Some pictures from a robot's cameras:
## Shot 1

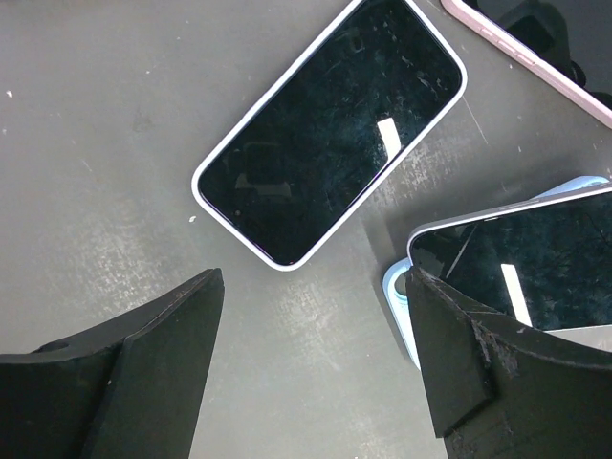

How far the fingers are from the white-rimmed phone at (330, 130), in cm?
8.5 centimeters

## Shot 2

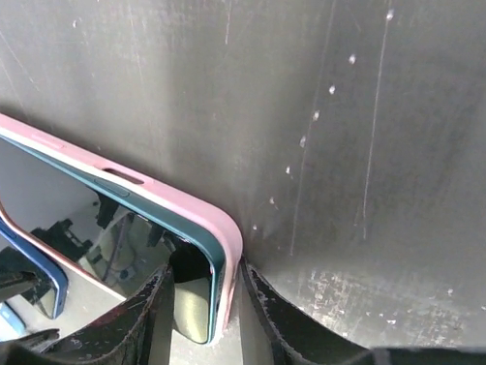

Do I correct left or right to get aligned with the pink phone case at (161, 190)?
left

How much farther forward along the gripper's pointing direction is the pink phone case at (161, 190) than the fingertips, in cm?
2.0 centimeters

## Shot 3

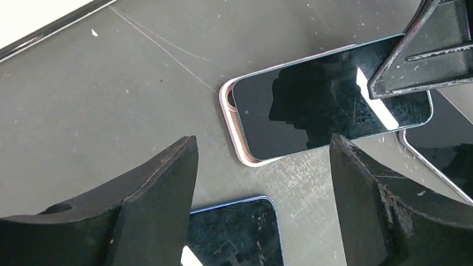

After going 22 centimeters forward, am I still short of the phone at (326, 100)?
no

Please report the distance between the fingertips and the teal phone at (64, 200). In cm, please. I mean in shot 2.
7.6 centimeters

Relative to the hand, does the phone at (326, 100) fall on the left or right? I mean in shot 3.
right

